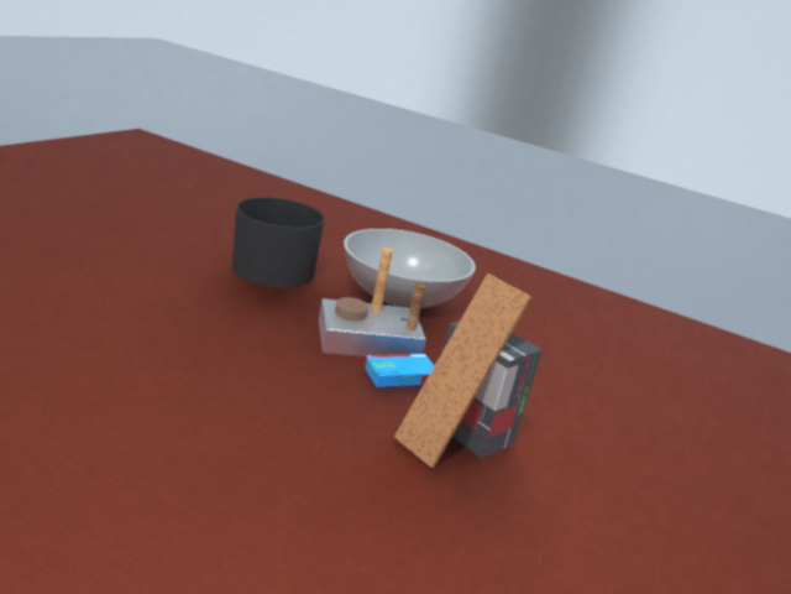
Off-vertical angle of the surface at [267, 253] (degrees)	2
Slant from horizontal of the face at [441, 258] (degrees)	66
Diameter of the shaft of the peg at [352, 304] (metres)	0.030
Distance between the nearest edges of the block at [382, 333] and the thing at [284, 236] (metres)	0.073
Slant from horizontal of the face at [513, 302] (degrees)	64
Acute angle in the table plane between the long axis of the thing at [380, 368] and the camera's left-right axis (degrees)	22
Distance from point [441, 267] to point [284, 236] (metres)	0.191
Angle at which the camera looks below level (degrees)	24
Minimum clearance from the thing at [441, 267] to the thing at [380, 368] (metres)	0.085
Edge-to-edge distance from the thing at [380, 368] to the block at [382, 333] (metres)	0.006
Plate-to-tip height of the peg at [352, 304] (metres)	0.009
